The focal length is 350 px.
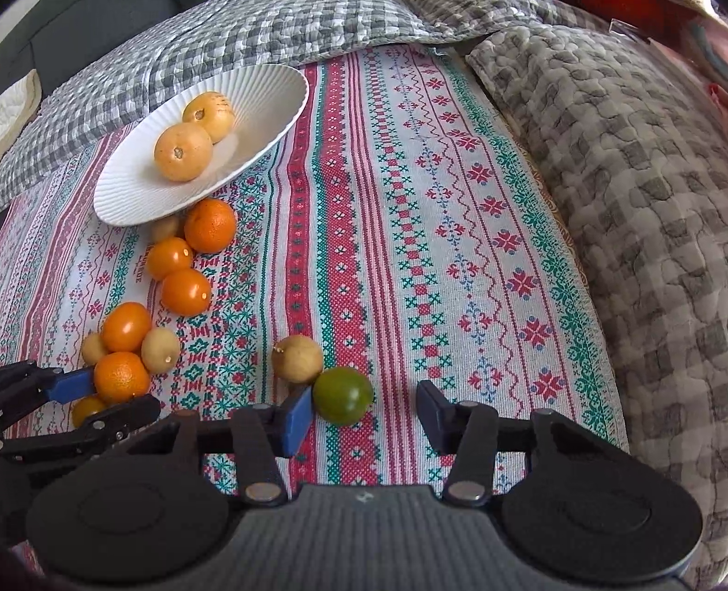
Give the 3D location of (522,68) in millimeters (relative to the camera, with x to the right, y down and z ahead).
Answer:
(144, -210, 241)

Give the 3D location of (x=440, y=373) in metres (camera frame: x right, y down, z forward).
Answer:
(0.038, 0.039, 0.168)

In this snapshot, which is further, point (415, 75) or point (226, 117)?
point (415, 75)

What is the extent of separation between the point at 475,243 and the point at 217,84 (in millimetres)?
310

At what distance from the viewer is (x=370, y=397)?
155mm

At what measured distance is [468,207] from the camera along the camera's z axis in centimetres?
20.9

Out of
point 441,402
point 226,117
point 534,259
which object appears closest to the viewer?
point 441,402

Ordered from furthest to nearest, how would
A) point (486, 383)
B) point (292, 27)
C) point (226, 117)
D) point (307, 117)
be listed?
1. point (292, 27)
2. point (307, 117)
3. point (226, 117)
4. point (486, 383)

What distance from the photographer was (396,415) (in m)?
0.160

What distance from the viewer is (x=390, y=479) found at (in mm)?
144

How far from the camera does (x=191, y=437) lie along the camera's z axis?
0.240 feet

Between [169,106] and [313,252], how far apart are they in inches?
10.56

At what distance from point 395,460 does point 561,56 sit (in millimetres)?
327

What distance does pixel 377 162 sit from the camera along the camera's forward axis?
231 millimetres

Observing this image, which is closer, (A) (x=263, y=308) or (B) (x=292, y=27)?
(A) (x=263, y=308)

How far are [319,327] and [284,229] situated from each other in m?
0.076

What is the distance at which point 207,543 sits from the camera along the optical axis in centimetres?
3.8

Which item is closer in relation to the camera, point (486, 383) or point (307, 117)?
point (486, 383)

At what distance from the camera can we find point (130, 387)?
0.165 m

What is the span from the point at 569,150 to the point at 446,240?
124 millimetres

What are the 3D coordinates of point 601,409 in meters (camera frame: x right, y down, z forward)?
(0.122, 0.057, 0.139)

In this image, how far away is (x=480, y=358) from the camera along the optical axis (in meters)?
0.166

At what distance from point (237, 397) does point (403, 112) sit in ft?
0.842
